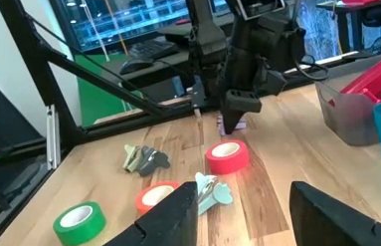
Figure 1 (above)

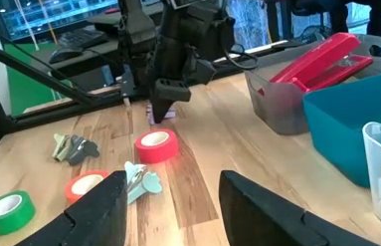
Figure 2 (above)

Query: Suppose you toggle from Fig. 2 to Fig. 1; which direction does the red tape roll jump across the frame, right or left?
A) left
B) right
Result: B)
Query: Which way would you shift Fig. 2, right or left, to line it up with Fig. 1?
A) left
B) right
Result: B)
